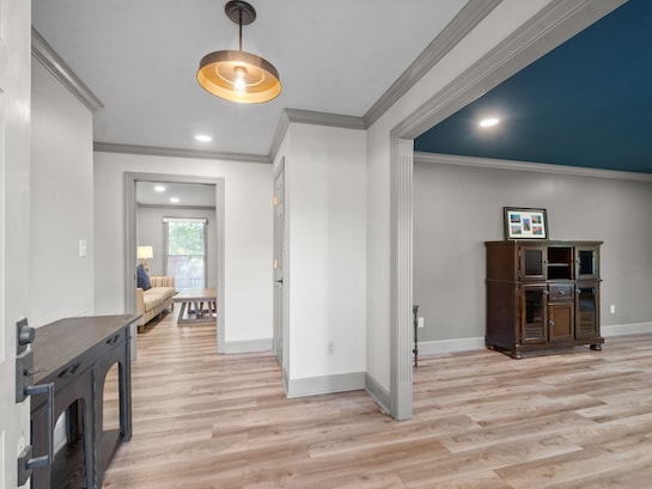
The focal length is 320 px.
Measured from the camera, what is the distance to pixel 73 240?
2.35 metres

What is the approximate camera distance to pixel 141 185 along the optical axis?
5879mm

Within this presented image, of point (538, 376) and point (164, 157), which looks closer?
point (538, 376)

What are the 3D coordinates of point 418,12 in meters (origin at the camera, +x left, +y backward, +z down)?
(-0.47, -1.63, -1.19)

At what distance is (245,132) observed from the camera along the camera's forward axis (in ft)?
10.6

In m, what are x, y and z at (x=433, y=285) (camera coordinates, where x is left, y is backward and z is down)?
(-1.35, -3.96, 0.51)

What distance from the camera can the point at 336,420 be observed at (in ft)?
7.60

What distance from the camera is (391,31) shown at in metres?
1.78

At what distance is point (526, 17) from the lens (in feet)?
4.37

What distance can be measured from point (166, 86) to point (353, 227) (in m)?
1.83

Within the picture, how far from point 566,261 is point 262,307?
3871mm

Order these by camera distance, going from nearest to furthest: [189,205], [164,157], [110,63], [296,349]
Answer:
1. [110,63]
2. [296,349]
3. [164,157]
4. [189,205]

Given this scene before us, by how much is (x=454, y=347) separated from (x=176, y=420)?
10.4 ft

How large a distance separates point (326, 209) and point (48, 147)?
1978 mm

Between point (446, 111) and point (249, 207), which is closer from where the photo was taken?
point (446, 111)

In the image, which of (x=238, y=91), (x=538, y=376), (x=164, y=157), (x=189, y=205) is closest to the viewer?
(x=238, y=91)

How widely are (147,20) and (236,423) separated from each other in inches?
102

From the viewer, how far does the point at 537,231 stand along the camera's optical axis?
429 centimetres

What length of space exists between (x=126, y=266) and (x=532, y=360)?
15.7 feet

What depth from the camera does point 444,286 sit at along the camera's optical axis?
3.99 m

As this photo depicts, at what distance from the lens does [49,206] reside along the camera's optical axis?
6.79 feet

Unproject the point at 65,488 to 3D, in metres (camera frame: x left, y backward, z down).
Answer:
(1.35, -1.62, 1.27)

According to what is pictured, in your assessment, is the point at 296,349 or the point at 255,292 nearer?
the point at 296,349
